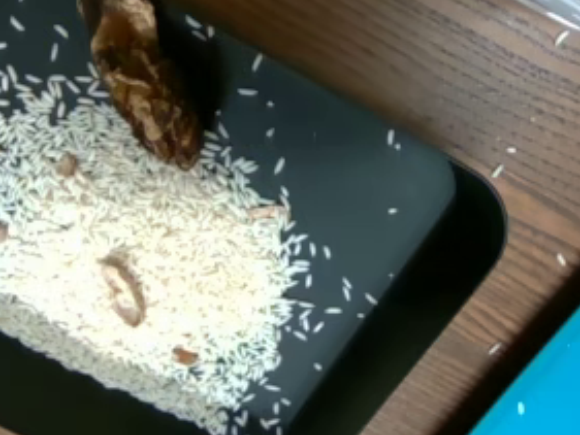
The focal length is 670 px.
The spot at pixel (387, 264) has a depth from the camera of 27.4 cm.
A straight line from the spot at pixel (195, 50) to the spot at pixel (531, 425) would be 21.5 cm long.
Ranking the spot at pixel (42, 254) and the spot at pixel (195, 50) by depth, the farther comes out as the spot at pixel (42, 254).
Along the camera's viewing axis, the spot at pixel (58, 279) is 28.8 cm out.
